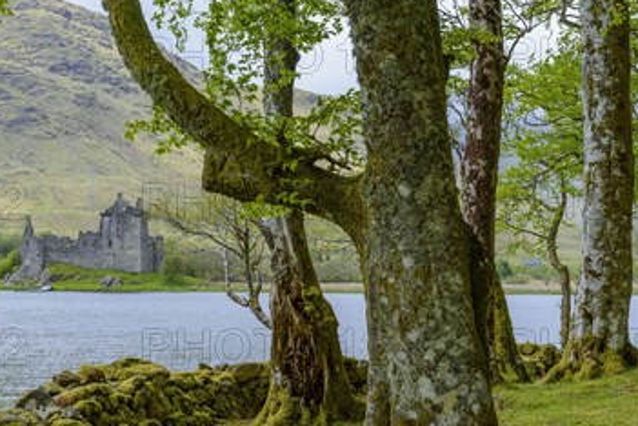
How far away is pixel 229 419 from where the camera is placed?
17.2 m

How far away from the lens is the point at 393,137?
5909 mm

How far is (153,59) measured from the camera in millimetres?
7477

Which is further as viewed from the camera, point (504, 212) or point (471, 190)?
point (504, 212)

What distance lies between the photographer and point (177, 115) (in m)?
7.18

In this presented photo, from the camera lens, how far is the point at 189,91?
7244 millimetres

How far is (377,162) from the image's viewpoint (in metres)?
5.97

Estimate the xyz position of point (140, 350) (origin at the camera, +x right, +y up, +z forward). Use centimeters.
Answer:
(-931, -719, 4055)

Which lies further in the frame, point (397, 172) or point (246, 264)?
point (246, 264)

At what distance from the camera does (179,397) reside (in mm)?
16146

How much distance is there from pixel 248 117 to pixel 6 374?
27.3 meters

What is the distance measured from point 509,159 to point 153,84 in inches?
942

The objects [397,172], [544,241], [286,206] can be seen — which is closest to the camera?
[397,172]

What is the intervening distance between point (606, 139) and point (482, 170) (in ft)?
8.03

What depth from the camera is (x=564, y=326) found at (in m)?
28.5

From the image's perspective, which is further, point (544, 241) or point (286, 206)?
point (544, 241)

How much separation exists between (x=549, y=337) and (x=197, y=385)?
49.2 m

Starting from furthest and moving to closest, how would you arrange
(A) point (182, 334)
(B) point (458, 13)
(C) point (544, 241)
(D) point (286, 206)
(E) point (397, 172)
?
1. (A) point (182, 334)
2. (C) point (544, 241)
3. (B) point (458, 13)
4. (D) point (286, 206)
5. (E) point (397, 172)

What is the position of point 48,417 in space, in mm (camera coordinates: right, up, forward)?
(-4830, -3649, 13773)

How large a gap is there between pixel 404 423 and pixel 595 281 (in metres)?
8.32

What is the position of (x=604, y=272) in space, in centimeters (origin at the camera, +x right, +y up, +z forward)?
(473, -98, 1290)

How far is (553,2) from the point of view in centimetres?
1833

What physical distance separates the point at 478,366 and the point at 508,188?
19890 millimetres
